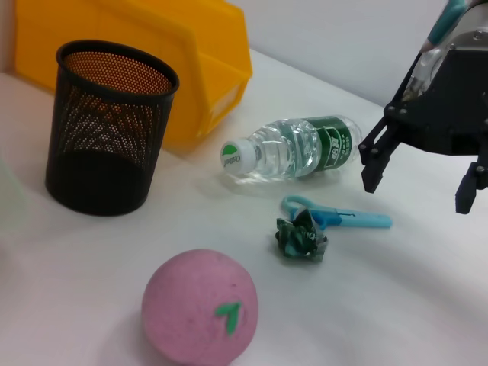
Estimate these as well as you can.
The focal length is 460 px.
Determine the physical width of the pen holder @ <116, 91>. about 75 millimetres
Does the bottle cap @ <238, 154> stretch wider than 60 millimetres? nope
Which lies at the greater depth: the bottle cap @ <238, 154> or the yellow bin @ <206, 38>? the yellow bin
